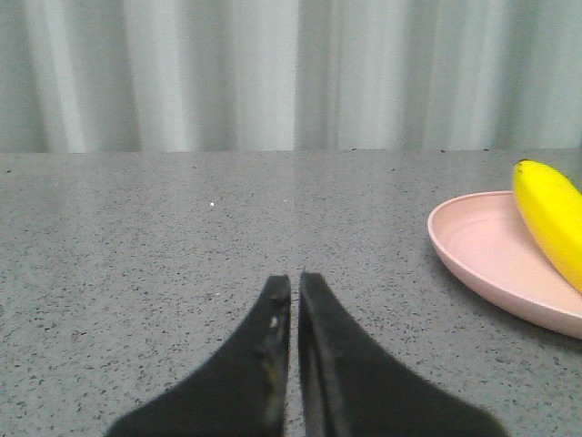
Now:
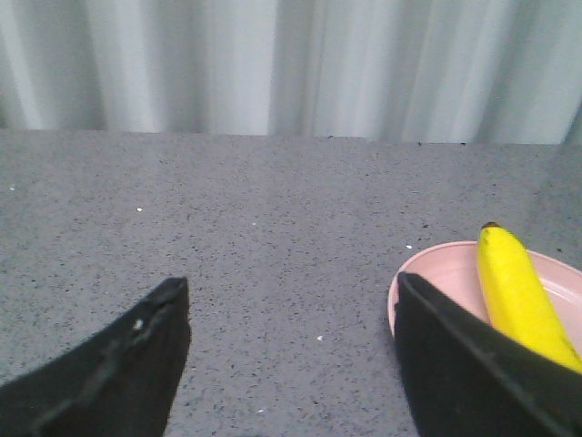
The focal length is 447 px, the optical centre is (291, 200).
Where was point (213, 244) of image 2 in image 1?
[249, 213]
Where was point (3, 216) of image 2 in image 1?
[49, 201]
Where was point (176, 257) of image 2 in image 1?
[215, 221]
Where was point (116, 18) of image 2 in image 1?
[156, 46]
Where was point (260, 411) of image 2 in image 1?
hidden
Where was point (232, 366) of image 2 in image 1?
hidden
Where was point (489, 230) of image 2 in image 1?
[523, 163]
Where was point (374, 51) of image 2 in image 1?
[388, 63]
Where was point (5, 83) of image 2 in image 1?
[53, 111]
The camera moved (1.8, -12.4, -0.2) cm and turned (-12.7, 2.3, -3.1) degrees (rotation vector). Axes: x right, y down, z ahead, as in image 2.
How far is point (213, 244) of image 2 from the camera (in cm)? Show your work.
Match in image 1: (249, 213)
Lens distortion: small
With the camera's turn undone = (249, 213) rotated by (12.7, -2.3, 3.1) degrees = (232, 110)
Disparity in y = 110 - 244 = -134 px
Pixels from centre = 110 - 200 = -90 px
Depth = (focal length * move down - pixels from centre * move ahead) / disparity = (447 * (-12.4) - (-90) * (-0.2)) / (-134) = (-5542.8 - 18) / (-134) = -5560.8 / (-134) = 41.5 cm
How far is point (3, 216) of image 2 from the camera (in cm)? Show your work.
Match in image 1: (49, 201)
Lens distortion: small
With the camera's turn undone = (49, 201) rotated by (12.7, -2.3, 3.1) degrees = (21, 85)
Disparity in y = 85 - 216 = -131 px
Pixels from centre = 85 - 200 = -115 px
Depth = (focal length * move down - pixels from centre * move ahead) / disparity = (447 * (-12.4) - (-115) * (-0.2)) / (-131) = (-5542.8 - 23) / (-131) = -5565.8 / (-131) = 42.5 cm
